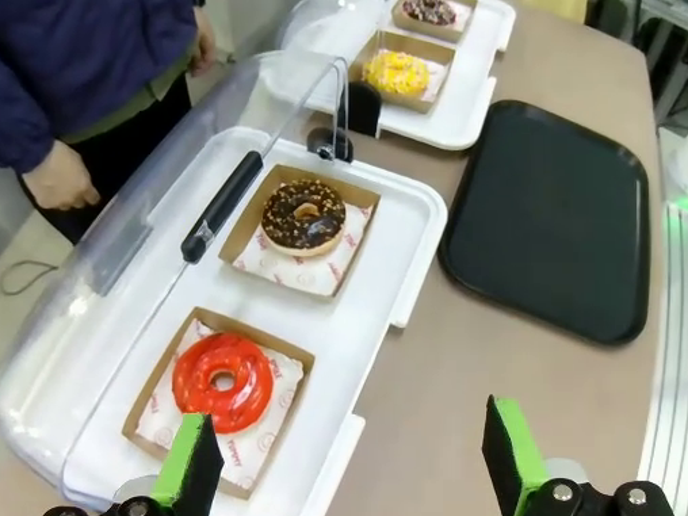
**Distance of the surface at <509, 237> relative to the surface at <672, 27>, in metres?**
Roughly 1.797 m.

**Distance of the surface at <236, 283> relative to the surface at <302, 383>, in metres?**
Roughly 0.134 m.

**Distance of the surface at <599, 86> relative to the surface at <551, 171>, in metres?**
Roughly 0.276 m.

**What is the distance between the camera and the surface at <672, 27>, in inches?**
Roughly 61.0 in.

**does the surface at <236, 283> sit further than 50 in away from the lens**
No.

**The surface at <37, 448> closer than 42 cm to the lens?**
Yes.

